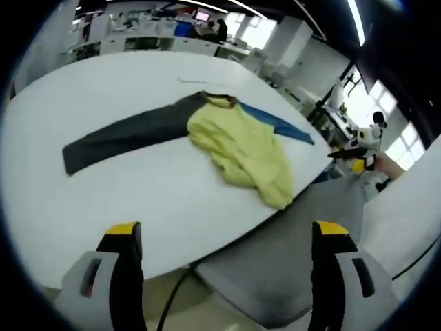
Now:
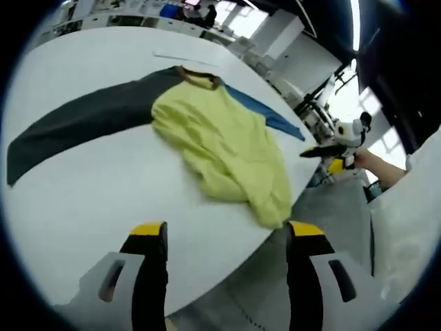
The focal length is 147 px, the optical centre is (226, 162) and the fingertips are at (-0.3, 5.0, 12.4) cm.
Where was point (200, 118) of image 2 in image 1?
[221, 131]
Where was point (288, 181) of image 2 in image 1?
[290, 174]
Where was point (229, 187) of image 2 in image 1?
[242, 177]
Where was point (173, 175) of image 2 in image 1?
[204, 169]
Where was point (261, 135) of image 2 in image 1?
[269, 141]
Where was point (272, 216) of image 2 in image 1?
[275, 199]
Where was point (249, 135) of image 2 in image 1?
[259, 141]
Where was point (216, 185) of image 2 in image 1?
[233, 175]
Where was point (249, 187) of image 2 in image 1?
[257, 177]
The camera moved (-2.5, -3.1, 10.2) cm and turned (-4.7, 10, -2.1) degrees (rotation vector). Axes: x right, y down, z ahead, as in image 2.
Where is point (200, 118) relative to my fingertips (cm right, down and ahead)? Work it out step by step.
In image 1: (221, 131)
Lens distortion: small
Corrected for the turn = (221, 131) rotated by (4.7, -10, 2.1) degrees = (196, 117)
Shift in x = 196 - 200 = -4 px, too small to triangulate
Estimated depth: about 25.1 cm
Right of the camera: about -4.5 cm
Down from the camera: about -7.7 cm
From the fingertips = (right, down, depth) - fingertips = (-4.5, -7.7, 25.1) - (-0.3, 5.0, 12.4) = (-4.2, -12.7, 12.7) cm
Would closing now pinch that exact spot? no
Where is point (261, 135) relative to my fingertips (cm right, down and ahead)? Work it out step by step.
In image 1: (269, 141)
Lens distortion: small
Corrected for the turn = (269, 141) rotated by (4.7, -10, 2.1) degrees = (244, 131)
Shift in x = 244 - 261 = -17 px
Pixels from centre = 244 - 226 = 18 px
Depth = (focal length * move right - pixels from centre * move ahead) / shift = (147 * (-2.5) - 18 * 10.2) / (-17) = (-367.5 - 183.6) / (-17) = -551.1 / (-17) = 32.4 cm
Right of the camera: about 8.1 cm
Down from the camera: about -6.1 cm
From the fingertips = (right, down, depth) - fingertips = (8.1, -6.1, 32.4) - (-0.3, 5.0, 12.4) = (8.4, -11.1, 20.0) cm
Would closing now pinch that exact spot? no
